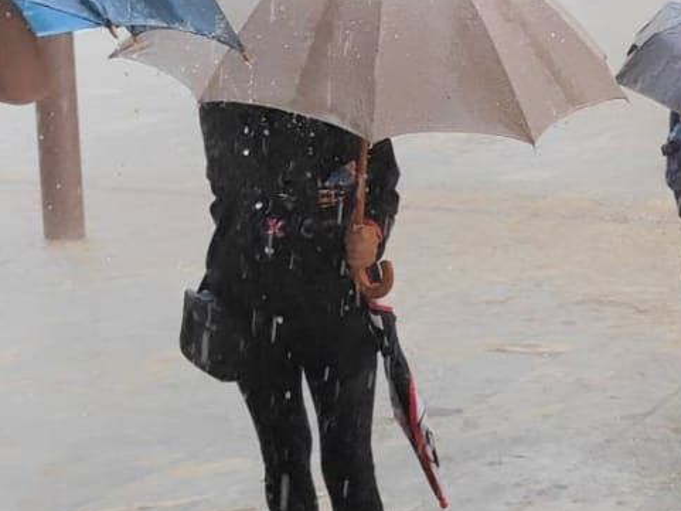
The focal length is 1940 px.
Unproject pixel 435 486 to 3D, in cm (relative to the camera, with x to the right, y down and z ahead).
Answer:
(22, 55, 459)

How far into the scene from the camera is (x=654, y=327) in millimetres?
8073

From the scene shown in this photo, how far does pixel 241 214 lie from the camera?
14.1 ft

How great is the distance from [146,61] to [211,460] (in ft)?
7.26

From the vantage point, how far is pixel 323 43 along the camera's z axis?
13.3 feet

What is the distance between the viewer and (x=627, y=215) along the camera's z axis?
34.8 feet

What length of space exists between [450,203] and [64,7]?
8470mm

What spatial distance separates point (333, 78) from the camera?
4019 millimetres

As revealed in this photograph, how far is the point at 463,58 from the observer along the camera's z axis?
4122mm

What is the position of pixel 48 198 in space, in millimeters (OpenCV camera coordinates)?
(-1520, -294, 10096)

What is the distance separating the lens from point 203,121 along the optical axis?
4.40 m

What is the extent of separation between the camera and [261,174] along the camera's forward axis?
4245 millimetres

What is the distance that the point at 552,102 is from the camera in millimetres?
4190

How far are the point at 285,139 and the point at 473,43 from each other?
45 cm

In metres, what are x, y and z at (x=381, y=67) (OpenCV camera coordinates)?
(0.08, -0.39, 4.02)
